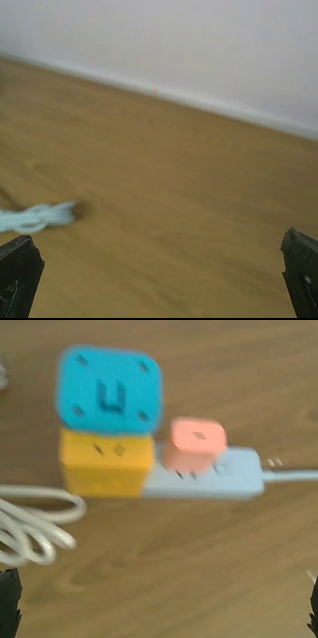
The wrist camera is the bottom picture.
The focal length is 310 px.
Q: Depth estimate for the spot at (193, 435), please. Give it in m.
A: Its depth is about 0.241 m.
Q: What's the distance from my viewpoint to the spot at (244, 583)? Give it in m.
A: I'd say 0.278 m.
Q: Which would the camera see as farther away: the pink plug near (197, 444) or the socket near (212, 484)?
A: The more distant is the socket.
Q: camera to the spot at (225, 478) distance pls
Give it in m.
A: Looks like 0.282 m.
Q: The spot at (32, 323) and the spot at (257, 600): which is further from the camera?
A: The spot at (32, 323), by depth.
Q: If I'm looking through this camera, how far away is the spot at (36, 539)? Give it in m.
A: Roughly 0.240 m.
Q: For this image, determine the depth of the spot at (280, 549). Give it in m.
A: Roughly 0.296 m.
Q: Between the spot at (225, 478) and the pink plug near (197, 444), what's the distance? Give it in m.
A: Looks like 0.058 m.
